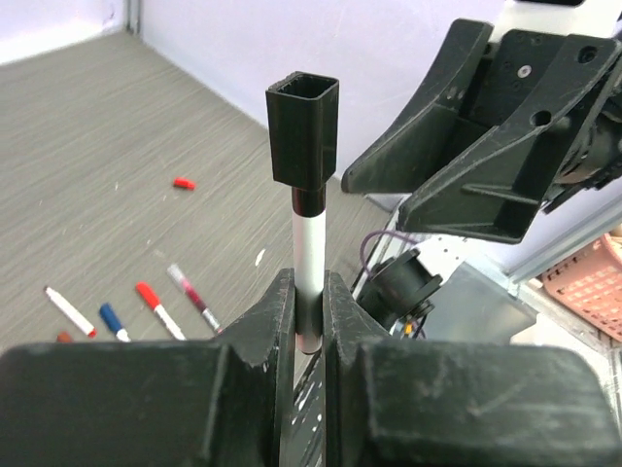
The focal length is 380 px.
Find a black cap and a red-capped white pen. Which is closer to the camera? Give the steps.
Black cap: pixel (303, 101), depth: about 7.7 cm
Red-capped white pen: pixel (143, 289), depth: about 50.2 cm
Comparison: 7.7 < 50.2
Closer to the camera: black cap
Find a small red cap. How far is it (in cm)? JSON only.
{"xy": [180, 182], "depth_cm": 62.3}
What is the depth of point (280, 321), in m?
0.10
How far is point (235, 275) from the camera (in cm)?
57.6
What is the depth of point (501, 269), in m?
0.81
